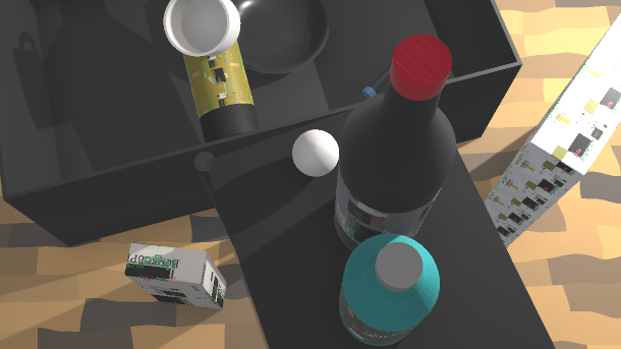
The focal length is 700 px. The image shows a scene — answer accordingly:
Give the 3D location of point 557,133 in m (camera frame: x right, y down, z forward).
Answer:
(0.238, -0.040, 0.688)

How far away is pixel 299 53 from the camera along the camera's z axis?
1.049 meters

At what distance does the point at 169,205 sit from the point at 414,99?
1.988 feet

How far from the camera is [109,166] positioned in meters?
1.001

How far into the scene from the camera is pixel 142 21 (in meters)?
1.079

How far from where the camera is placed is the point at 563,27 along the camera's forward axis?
42.16 inches

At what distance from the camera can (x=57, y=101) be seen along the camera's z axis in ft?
3.398

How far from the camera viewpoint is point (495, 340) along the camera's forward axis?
0.609m

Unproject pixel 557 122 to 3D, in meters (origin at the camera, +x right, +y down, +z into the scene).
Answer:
(0.239, -0.051, 0.692)

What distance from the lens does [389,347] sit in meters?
0.607

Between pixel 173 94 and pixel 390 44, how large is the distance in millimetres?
335

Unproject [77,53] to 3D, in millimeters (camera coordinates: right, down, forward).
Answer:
(-359, -187, 1062)

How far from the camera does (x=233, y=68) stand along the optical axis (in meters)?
0.912

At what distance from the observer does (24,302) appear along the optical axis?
94.1 centimetres

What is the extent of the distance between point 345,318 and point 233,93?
1.354 feet
